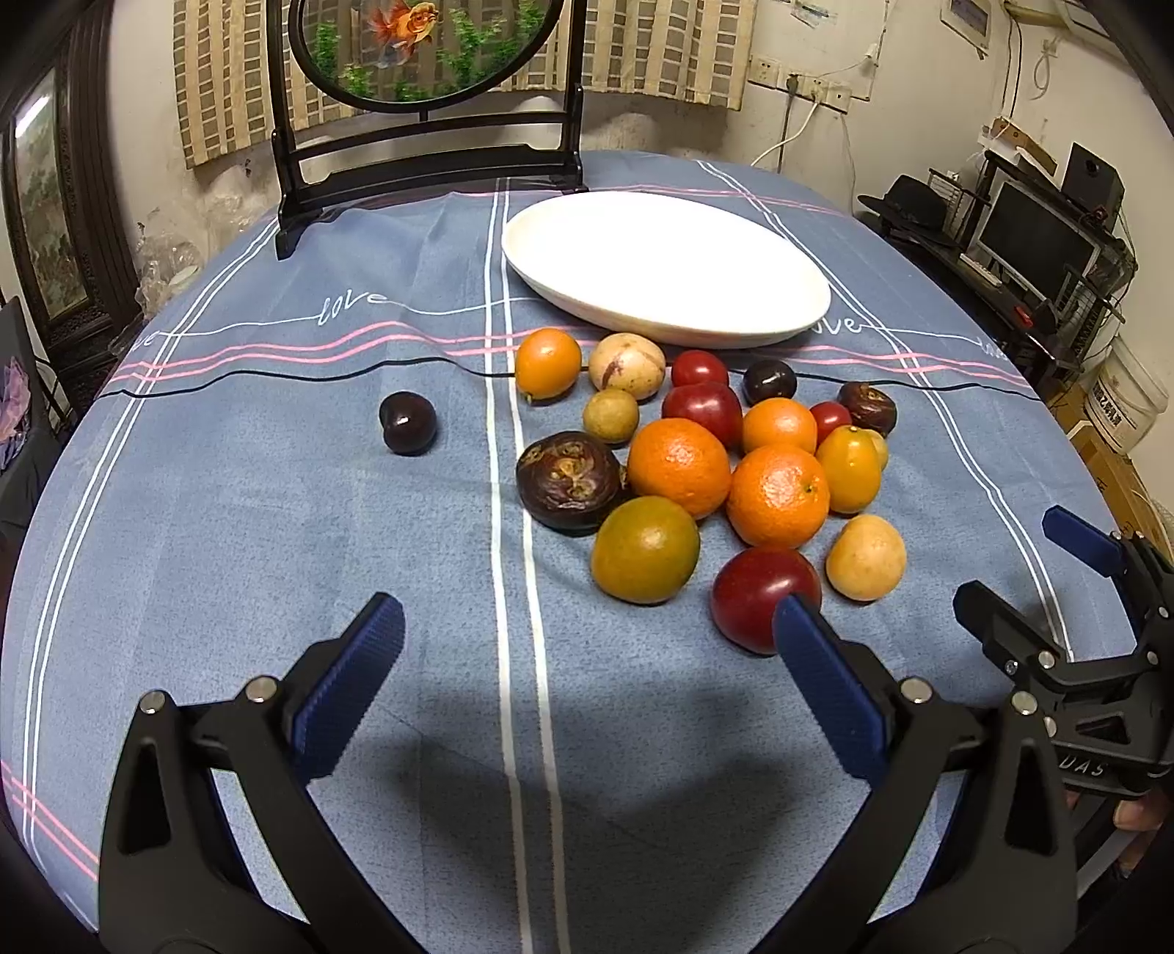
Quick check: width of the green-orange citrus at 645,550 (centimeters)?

3.7 cm

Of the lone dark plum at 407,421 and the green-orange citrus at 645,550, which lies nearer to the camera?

the green-orange citrus

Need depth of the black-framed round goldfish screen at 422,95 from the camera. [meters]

0.347 m

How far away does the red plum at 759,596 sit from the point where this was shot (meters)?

0.139 m

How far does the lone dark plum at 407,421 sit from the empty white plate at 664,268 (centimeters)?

24.7 cm

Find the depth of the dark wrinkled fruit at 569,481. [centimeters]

18.0 cm

